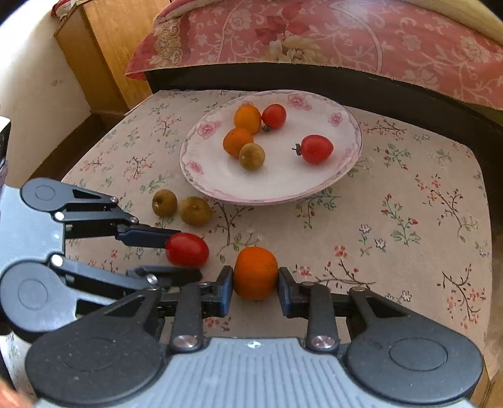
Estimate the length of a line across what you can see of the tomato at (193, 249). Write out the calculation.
Physical size ≈ 3.5 cm
Opposite edges: (165, 248), (209, 251)
Size in the image = √((209 - 165)² + (251 - 248)²) = 44 px
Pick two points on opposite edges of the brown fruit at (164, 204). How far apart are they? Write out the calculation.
Physical size ≈ 2.7 cm
Opposite edges: (164, 189), (164, 217)
Size in the image = 217 - 189 = 28 px
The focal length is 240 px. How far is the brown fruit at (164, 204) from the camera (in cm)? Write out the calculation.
Distance = focal length × physical size / size in the image = 240 × 2.7 / 28 = 23.1 cm
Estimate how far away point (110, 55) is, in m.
0.54
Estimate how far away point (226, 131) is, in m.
0.27
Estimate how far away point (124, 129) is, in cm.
35.7
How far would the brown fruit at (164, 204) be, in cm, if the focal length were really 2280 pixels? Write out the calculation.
Distance = focal length × physical size / size in the image = 2280 × 2.7 / 28 = 219.9 cm
